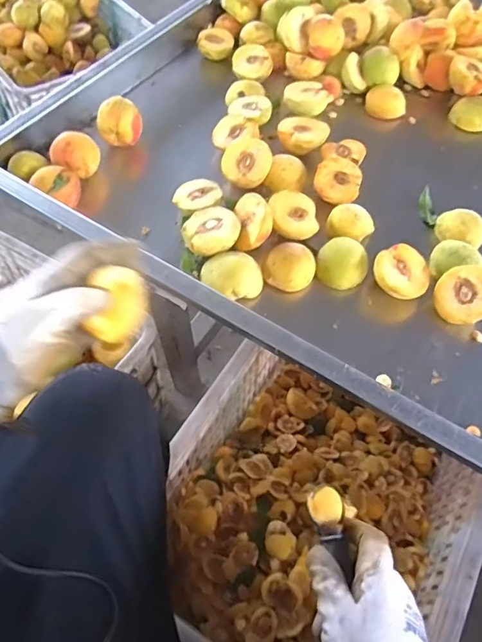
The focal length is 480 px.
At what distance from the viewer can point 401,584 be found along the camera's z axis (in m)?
0.345

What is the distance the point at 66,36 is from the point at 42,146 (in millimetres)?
652

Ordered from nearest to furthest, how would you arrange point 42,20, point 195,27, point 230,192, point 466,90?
point 230,192, point 466,90, point 195,27, point 42,20

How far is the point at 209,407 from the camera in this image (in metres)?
0.594

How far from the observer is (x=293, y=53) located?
2.398ft

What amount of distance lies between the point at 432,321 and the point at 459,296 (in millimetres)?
39

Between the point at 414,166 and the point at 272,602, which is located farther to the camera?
the point at 414,166

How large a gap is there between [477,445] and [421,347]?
0.127 meters

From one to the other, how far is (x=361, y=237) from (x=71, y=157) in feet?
1.202

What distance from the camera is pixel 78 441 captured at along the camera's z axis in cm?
41.3

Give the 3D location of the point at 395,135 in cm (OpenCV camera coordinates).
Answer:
(23.1, -27.7, 71.3)

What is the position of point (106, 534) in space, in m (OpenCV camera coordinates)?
(-0.113, 0.179, 0.400)

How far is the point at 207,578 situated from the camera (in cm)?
53.8

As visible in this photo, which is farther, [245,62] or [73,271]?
[245,62]

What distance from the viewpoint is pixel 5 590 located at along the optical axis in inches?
14.41

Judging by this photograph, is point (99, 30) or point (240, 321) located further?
point (99, 30)

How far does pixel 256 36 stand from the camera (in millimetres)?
766

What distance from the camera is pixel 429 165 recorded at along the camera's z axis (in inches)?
25.97

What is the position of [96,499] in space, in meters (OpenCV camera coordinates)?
(-0.123, 0.152, 0.406)

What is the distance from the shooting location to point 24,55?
1.073m

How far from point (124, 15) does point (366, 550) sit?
1242 mm

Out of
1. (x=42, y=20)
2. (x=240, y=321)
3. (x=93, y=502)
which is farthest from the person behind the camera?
(x=42, y=20)

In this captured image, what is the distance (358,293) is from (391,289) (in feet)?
0.165
